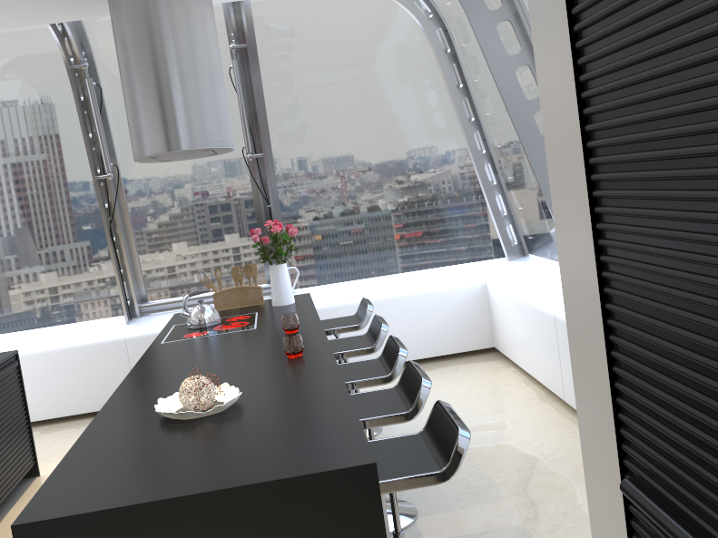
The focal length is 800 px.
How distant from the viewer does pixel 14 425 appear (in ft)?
16.5

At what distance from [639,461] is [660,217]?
1.63 ft

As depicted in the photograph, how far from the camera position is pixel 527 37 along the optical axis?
490 centimetres

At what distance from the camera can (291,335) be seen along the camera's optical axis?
3.87 meters

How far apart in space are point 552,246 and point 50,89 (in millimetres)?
4193

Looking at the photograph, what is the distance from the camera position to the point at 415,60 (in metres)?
6.64

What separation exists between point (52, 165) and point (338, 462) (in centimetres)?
507

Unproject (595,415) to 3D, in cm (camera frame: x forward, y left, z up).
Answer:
(172, -50, -31)

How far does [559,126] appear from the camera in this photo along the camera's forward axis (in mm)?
1666

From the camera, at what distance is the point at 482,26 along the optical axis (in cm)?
489

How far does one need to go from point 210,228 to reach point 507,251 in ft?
8.63

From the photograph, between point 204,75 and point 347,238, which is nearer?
point 204,75

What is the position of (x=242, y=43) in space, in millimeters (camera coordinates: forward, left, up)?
(6335, 922, 1794)

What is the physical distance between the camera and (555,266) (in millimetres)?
6502

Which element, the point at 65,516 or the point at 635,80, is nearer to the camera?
the point at 635,80

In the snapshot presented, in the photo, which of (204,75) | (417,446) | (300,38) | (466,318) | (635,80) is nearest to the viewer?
(635,80)

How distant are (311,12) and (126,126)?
176 centimetres

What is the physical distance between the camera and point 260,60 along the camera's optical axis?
6462 millimetres

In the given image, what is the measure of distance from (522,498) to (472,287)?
10.1 ft

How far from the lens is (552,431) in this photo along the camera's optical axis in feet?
15.9

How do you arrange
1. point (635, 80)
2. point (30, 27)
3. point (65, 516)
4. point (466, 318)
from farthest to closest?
point (466, 318)
point (30, 27)
point (65, 516)
point (635, 80)

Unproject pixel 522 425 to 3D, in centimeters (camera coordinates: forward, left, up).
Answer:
(503, -101, -97)

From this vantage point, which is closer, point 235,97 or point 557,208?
point 557,208
